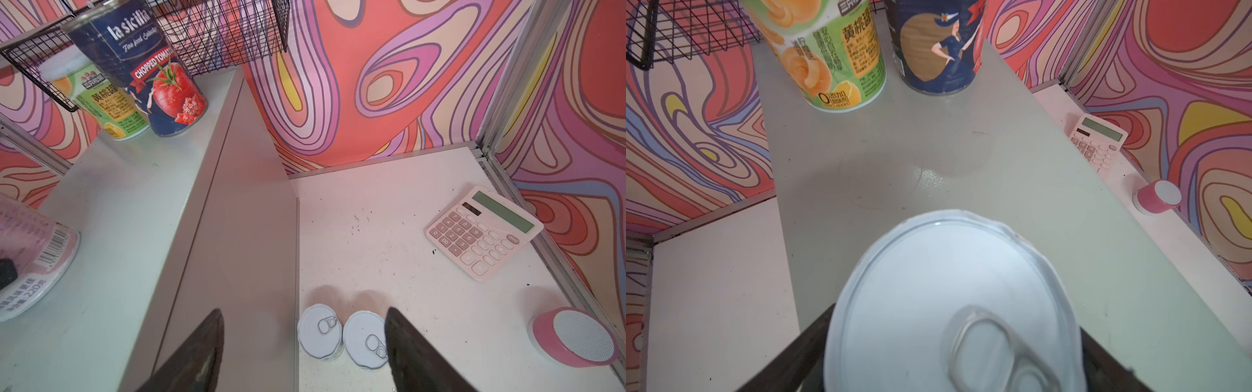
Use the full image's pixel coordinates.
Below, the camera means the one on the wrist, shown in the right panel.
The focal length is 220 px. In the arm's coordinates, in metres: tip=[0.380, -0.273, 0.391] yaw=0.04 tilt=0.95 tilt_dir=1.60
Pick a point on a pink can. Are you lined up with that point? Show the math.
Pink can: at (948, 288)
Going straight down, the gripper lands at: (939, 319)
Error right in the picture ≈ 0.003 m
Error up in the picture ≈ 0.010 m
Picture right, in the arm's axes = (cos(yaw), sin(yaw)) = (cos(0.04), sin(0.04)) = (0.999, 0.040)
Picture up, in the arm's axes = (-sin(yaw), cos(yaw)) = (-0.040, 0.999)
Move = error right × picture right + error up × picture up = 0.003 × (0.999, 0.040) + 0.010 × (-0.040, 0.999) = (0.003, 0.010) m
Goal = tip + move = (0.380, -0.273) + (0.003, 0.010) = (0.383, -0.263) m
Length of the move = √(0.003² + 0.010²) = 0.010 m
Lined up (within 0.02 m)? 0.010 < 0.02, so yes
